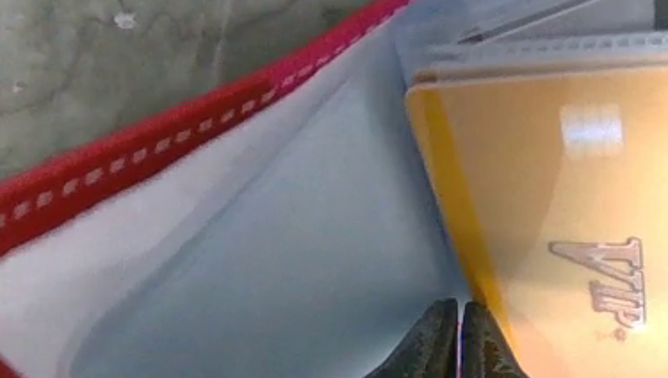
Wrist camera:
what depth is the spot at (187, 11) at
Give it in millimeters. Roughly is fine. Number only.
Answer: 110
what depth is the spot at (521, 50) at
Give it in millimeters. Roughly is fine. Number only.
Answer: 109
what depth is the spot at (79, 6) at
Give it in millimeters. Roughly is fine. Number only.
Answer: 105
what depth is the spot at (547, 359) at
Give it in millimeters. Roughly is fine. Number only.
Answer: 148
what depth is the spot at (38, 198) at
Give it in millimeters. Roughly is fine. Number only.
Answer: 113
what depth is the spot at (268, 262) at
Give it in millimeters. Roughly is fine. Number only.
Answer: 130
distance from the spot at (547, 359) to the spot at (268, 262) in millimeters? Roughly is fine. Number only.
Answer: 60
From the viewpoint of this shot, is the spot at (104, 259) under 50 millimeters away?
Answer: no
